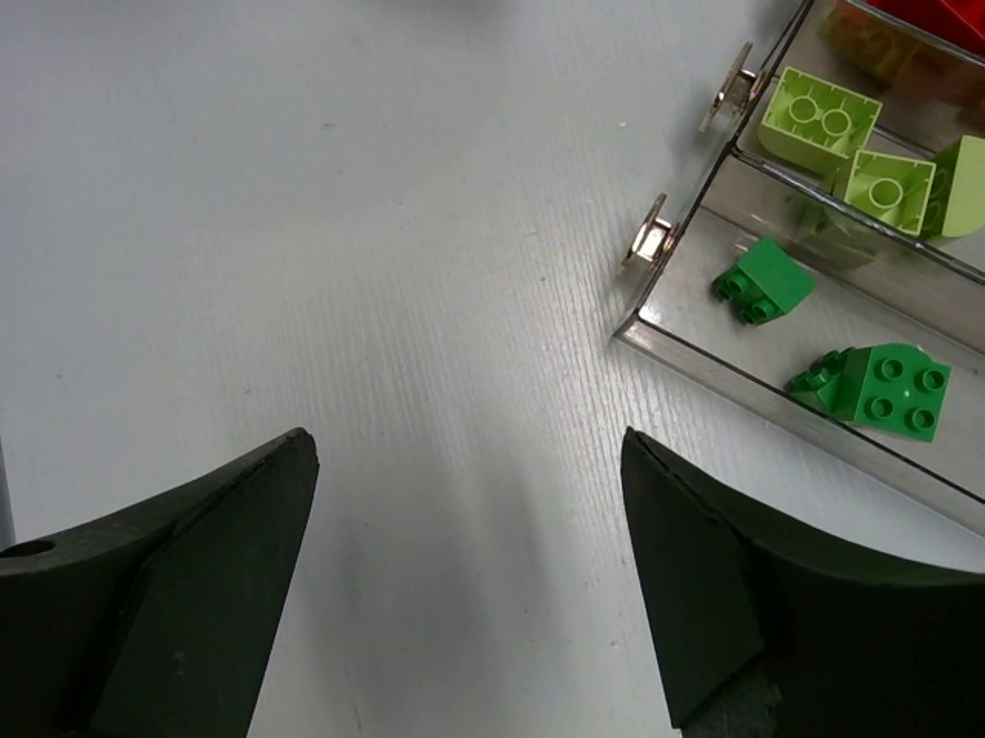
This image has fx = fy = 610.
Operator: What's the depth to the stray green brick at (816, 123)?
A) 11 in B) 22 in C) 8 in D) 15 in
Robot: A
Operator: What's the depth to the dark green lego at (764, 285)?
A) 43 in B) 21 in C) 10 in
Robot: C
Operator: How wide is the stray green brick at (816, 123), for grasping purposes?
A) 2 in B) 4 in
Robot: A
Operator: Would a 0.6 in slot accommodate the dark green lego at (764, 285) widthwise?
A) Yes B) No
Robot: B
